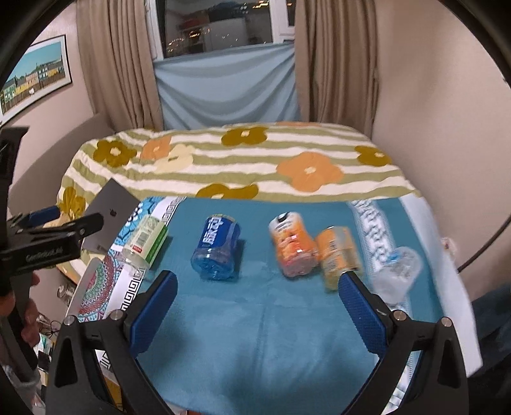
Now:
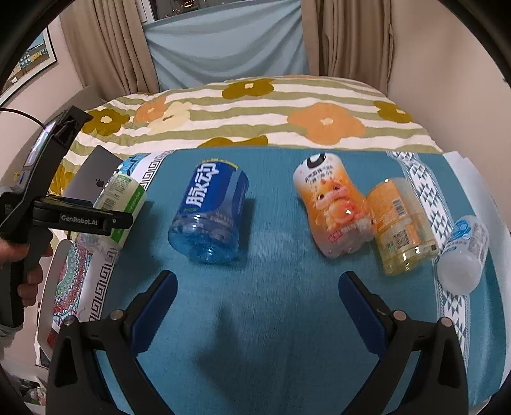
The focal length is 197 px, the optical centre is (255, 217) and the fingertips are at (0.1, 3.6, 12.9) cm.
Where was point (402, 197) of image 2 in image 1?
[336, 239]
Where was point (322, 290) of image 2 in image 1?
[284, 296]
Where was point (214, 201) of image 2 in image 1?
[220, 241]
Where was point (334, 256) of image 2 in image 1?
[291, 276]
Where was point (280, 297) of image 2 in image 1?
[258, 300]
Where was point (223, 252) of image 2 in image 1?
[223, 272]
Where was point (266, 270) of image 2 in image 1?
[250, 284]
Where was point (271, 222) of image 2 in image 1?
[255, 255]
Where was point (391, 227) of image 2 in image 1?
[327, 257]
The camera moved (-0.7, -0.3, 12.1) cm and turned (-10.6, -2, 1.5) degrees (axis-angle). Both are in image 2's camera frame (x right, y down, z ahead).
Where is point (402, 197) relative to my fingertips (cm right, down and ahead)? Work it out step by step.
In image 1: (336, 239)
Lens distortion: too large to triangulate
Depth ≈ 13.9 cm
Right of the camera ≈ 13.0 cm
Down from the camera ≈ -1.8 cm
From the fingertips = (right, down, depth) − fingertips = (13.0, -1.8, 13.9) − (0.1, 3.6, 12.9) = (12.9, -5.4, 1.0) cm
Is that point where the fingertips would close? no
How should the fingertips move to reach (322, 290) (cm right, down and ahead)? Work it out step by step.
In image 1: (284, 296)
Lens distortion: small
Without the rotation = (284, 296) rotated by (10.6, 2, -1.5) degrees = (291, 256)
Disparity in y = 256 − 290 = -34 px
Pixels from centre = 256 − 217 = 39 px
Depth = (focal length × move down − pixels from centre × move ahead) ÷ disparity = (197 × (-0.3) − 39 × 12.1) ÷ (-34) = (-59.1 − 471.9) ÷ (-34) = -531 ÷ (-34) = 15.6 cm
Right of the camera ≈ 5.8 cm
Down from the camera ≈ 6.3 cm
From the fingertips = (right, down, depth) − fingertips = (5.8, 6.3, 15.6) − (0.1, 3.6, 12.9) = (5.7, 2.7, 2.7) cm
Is that point where the fingertips would close? no
